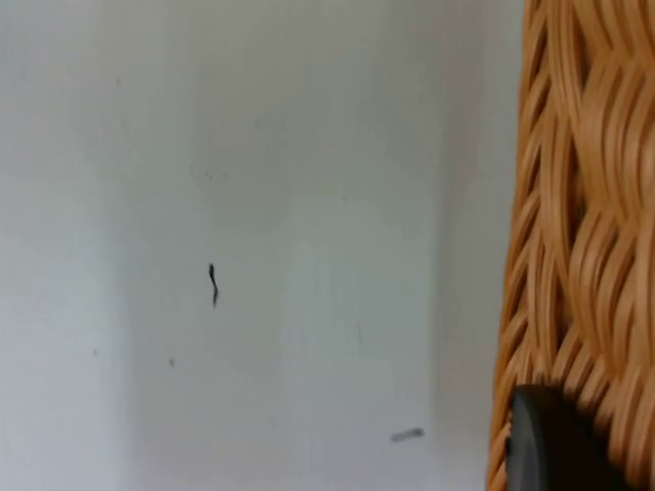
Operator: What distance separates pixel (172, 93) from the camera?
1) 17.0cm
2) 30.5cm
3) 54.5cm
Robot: 1
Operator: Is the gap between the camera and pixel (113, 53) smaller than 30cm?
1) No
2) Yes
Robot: 2
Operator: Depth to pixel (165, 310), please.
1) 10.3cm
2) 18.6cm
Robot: 2
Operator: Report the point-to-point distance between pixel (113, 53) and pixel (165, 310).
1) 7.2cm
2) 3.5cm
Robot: 1
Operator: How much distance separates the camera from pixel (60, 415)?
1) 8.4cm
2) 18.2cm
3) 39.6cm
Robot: 2
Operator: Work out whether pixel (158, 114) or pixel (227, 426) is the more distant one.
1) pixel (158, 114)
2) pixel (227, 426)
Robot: 2
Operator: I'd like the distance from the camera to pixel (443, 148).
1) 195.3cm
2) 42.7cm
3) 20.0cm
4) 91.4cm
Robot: 3
